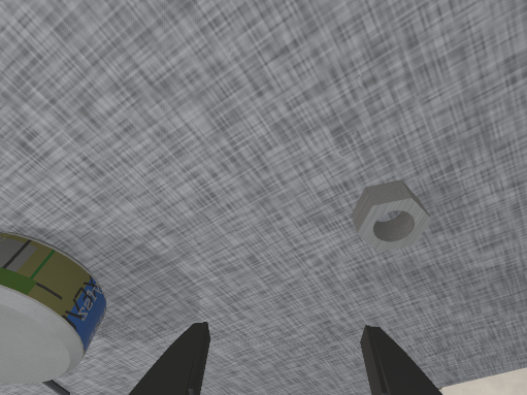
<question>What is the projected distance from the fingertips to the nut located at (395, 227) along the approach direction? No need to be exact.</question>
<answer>About 34 mm, forward only.</answer>
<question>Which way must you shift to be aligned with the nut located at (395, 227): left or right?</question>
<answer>right</answer>
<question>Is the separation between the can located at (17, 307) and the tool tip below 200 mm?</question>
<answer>yes</answer>
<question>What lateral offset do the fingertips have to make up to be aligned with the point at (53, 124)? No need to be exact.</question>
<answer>From here, 89 mm to the left.</answer>
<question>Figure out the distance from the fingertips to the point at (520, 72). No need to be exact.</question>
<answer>Looks like 125 mm.</answer>
